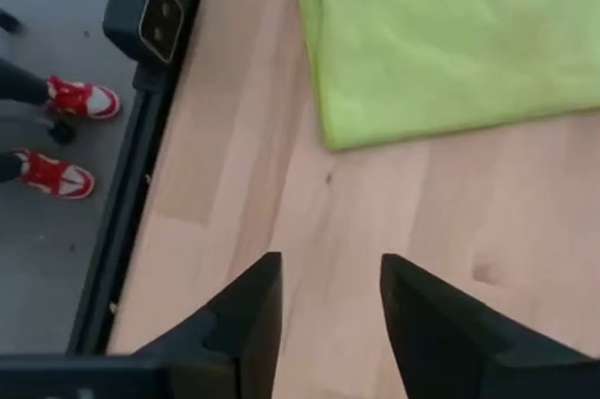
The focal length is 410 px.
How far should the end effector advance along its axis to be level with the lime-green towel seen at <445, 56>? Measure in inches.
Approximately 8.2 in.
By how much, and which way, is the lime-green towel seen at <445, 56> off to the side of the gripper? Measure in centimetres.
9.2 cm to the right.
